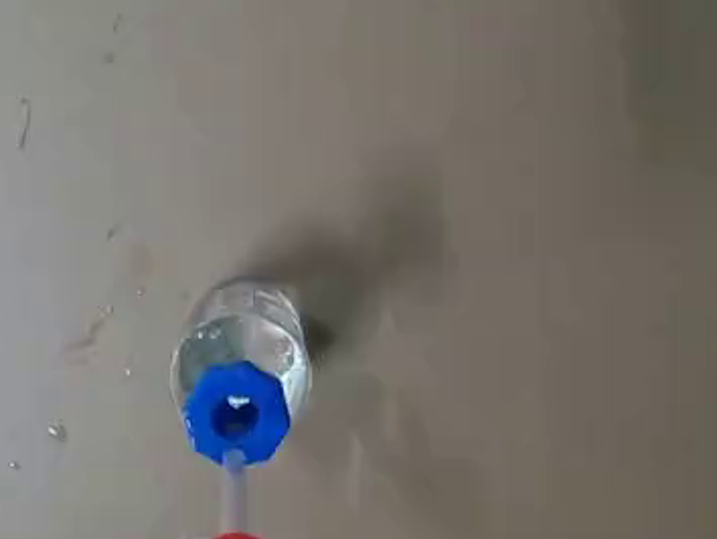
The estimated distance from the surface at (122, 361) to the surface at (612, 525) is 25.9 cm.
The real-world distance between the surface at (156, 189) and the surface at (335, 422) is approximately 13.8 cm.
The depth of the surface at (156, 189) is 34.2 cm.
